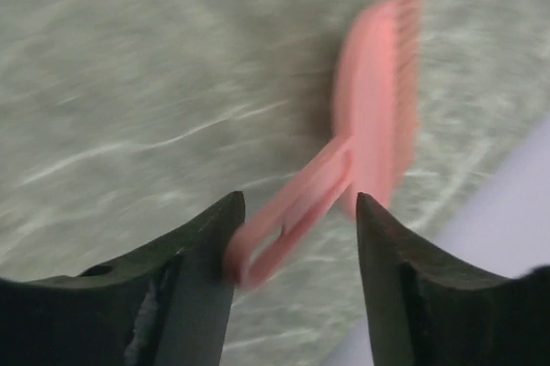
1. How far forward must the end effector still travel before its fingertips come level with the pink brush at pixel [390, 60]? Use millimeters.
104 mm
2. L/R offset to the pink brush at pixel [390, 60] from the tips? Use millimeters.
right: 50 mm
